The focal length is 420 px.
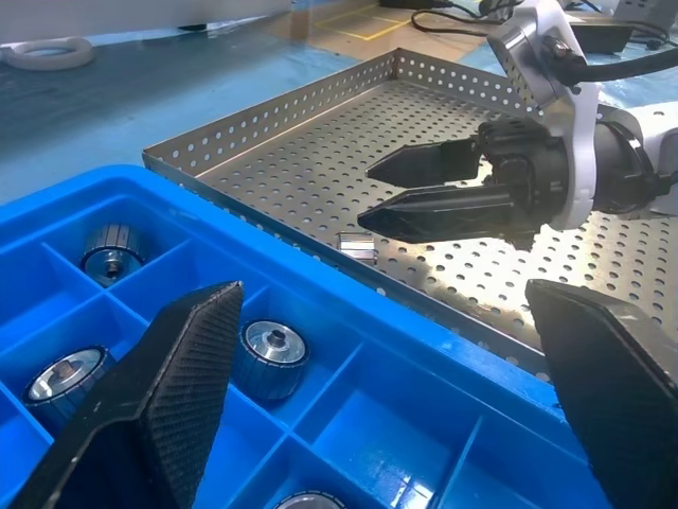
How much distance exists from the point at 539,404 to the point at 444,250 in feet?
0.534

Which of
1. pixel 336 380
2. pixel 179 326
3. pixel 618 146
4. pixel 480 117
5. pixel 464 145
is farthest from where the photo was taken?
pixel 480 117

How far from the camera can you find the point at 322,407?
17.7 centimetres

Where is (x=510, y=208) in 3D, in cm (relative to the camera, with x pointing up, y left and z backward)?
(2.6, -8.8, -21.5)

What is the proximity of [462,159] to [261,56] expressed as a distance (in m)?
0.455

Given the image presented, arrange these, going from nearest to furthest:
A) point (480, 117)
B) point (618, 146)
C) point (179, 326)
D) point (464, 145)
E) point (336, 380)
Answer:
point (179, 326) → point (336, 380) → point (618, 146) → point (464, 145) → point (480, 117)

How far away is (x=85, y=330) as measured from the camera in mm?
192

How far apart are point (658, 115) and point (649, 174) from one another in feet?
0.101

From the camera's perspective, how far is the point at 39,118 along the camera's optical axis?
1.374 feet

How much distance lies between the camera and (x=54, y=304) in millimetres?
217

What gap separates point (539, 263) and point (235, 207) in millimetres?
218

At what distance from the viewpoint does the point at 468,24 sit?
84.0 centimetres

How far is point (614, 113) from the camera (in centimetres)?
22.3

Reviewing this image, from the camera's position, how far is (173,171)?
296 mm

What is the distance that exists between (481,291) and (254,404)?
173mm

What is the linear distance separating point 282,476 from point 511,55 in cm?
21.6

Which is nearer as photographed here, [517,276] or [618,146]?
[618,146]

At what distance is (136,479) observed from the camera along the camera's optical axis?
6.0 centimetres

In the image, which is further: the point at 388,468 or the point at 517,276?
the point at 517,276

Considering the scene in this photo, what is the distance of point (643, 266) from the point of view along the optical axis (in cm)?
30.8

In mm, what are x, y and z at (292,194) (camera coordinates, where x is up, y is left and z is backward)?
(52, 38, -344)

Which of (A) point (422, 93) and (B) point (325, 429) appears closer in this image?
(B) point (325, 429)

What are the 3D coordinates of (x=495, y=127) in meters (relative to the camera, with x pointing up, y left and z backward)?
(0.073, -0.087, -0.232)
